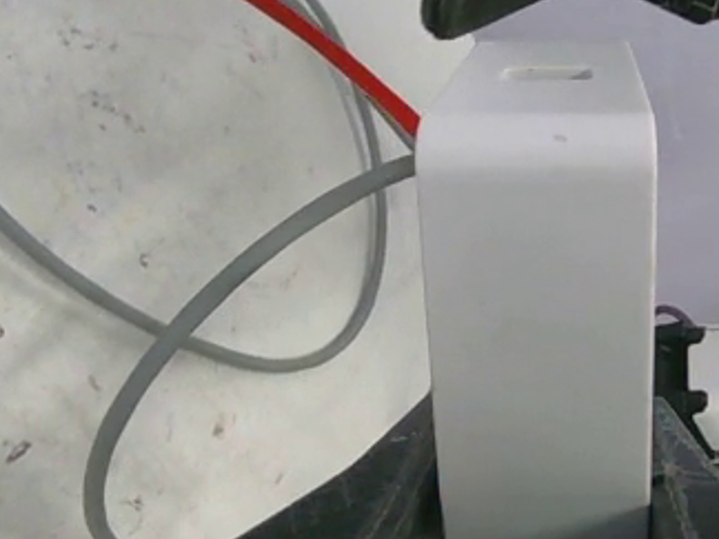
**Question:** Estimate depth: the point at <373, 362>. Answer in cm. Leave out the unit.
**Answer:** 56.4

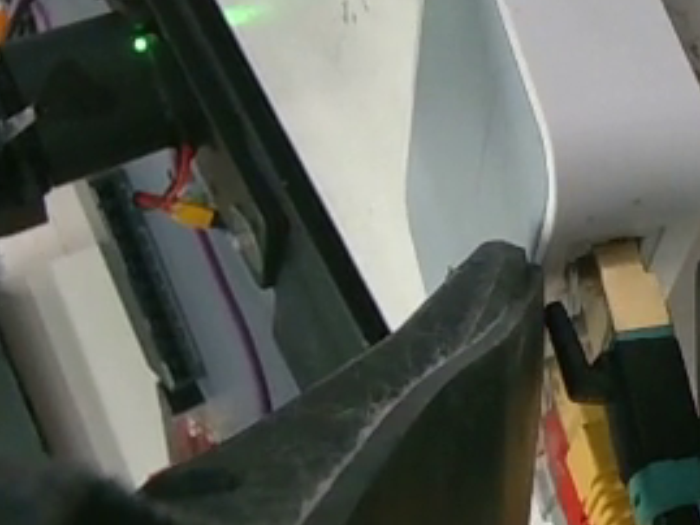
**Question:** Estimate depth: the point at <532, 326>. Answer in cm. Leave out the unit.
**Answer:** 12.8

